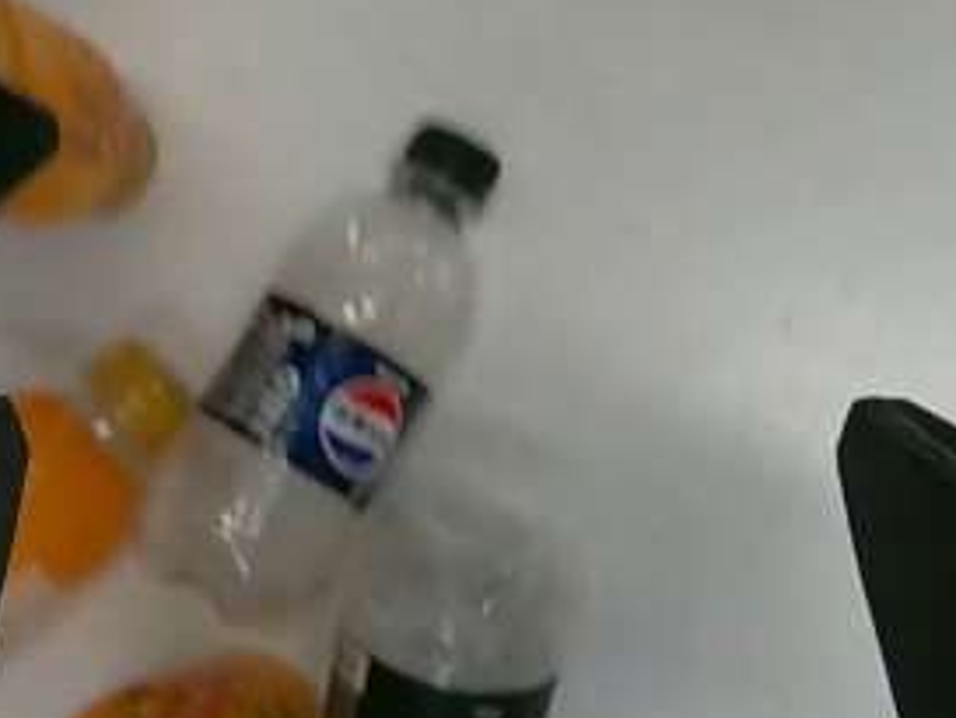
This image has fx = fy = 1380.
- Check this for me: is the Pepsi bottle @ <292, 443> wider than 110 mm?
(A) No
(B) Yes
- (A) No
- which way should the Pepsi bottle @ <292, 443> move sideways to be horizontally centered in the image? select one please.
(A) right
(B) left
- (A) right
